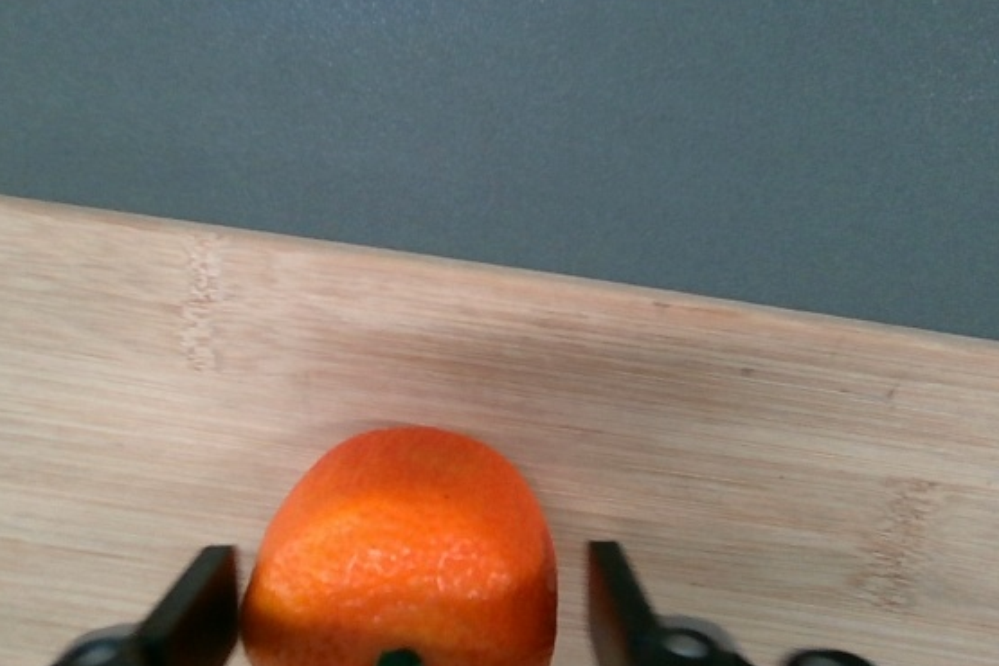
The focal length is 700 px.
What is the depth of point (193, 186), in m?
0.175
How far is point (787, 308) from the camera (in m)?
0.172
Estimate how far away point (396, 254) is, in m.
0.171
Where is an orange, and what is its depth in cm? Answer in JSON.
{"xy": [400, 605], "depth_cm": 12.7}
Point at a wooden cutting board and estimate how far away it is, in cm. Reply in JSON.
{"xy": [112, 389], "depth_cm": 17.7}
